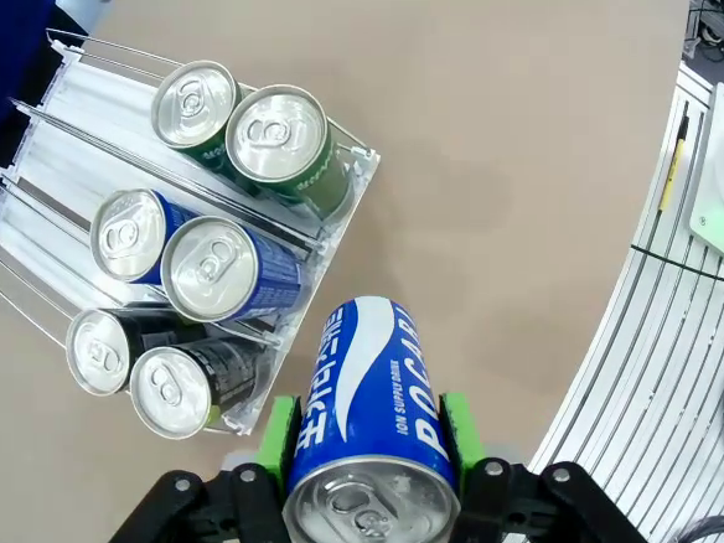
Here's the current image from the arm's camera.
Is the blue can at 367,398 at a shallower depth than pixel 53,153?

Yes.

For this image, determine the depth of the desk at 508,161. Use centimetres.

34.4 cm.

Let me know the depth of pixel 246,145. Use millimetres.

213 mm.

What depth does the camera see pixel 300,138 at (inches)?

8.3 in.

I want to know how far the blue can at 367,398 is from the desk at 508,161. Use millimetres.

278 mm.

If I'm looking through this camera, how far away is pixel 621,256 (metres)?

0.333 m.

